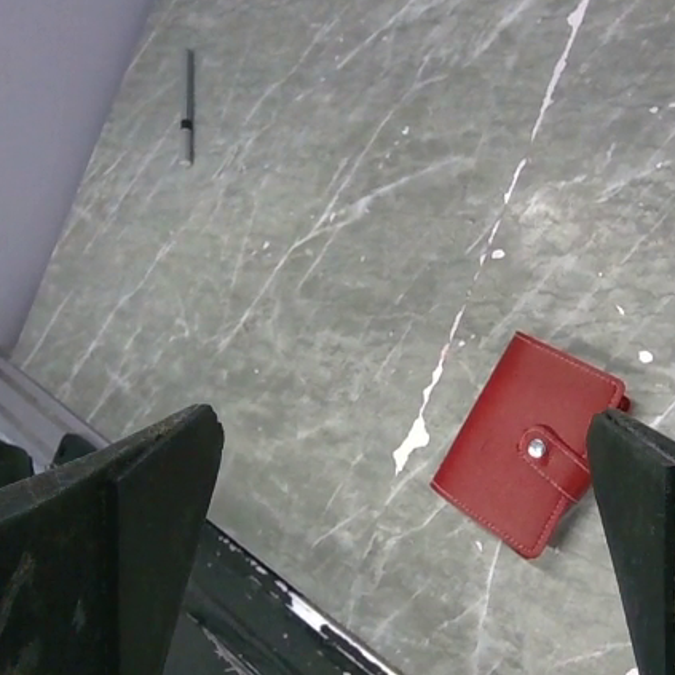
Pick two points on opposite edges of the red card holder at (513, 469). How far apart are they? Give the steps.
Actual size ≈ 10.4 cm
Edges: (486, 528), (578, 360)
Size in pixels = √((578 − 486)² + (528 − 360)²) = 192 px
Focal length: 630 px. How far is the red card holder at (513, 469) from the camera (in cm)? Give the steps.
Distance from the camera = focal length × actual size ÷ size in pixels = 630 × 10.4 ÷ 192 = 34.1 cm
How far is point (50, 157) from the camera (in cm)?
65.7
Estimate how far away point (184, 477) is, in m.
0.13
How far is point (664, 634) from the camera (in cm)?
10.3
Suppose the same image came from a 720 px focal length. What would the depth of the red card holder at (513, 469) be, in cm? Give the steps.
Distance from the camera = focal length × actual size ÷ size in pixels = 720 × 10.4 ÷ 192 = 39.0 cm
